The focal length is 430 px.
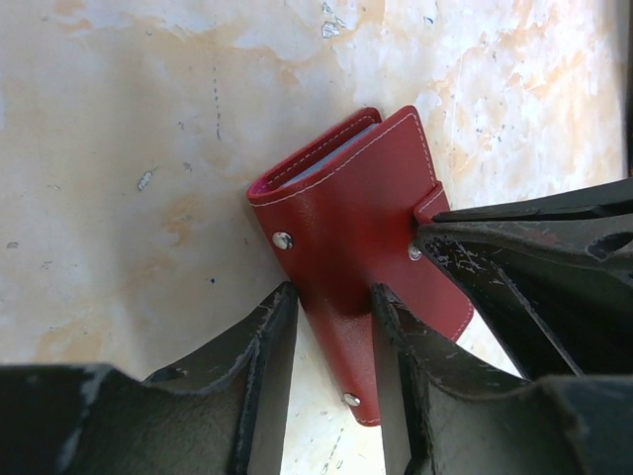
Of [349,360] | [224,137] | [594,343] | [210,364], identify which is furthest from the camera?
[349,360]

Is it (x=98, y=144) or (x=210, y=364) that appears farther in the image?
(x=98, y=144)

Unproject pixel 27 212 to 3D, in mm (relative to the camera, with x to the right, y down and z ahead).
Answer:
(-70, -6, 105)

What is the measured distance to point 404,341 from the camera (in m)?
0.092

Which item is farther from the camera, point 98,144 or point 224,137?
point 224,137

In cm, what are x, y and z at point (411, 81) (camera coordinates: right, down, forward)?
(4.1, -6.7, 18.3)

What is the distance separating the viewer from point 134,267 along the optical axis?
0.399 ft

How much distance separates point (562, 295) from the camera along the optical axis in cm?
11.2

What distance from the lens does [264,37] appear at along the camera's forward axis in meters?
0.139

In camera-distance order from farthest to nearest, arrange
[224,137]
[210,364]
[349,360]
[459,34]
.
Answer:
1. [459,34]
2. [349,360]
3. [224,137]
4. [210,364]

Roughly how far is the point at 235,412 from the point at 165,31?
0.349ft

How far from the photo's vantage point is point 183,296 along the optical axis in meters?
0.131

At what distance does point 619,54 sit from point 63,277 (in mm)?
398

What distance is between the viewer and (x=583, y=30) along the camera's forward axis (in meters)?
0.279

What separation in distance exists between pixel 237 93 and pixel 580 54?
261 mm

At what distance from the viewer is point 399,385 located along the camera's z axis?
8.2 cm

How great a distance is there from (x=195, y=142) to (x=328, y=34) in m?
0.066

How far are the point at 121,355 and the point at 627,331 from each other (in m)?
0.131

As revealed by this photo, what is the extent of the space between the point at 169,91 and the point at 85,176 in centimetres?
3.3

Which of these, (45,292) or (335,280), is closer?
(45,292)

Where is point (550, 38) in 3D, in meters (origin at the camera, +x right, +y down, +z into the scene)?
(0.142, -0.121, 0.253)

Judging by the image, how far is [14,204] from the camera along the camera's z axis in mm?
104

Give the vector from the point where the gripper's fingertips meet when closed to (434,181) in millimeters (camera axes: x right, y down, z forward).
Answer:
(44, -42, 26)

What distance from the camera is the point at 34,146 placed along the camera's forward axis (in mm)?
105

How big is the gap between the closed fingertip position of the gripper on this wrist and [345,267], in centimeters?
1.3

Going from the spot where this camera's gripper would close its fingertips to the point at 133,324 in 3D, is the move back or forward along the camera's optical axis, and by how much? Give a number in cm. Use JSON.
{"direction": "back", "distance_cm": 2.6}

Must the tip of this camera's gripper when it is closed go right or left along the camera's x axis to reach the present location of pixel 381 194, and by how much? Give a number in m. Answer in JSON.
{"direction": "right", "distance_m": 0.018}
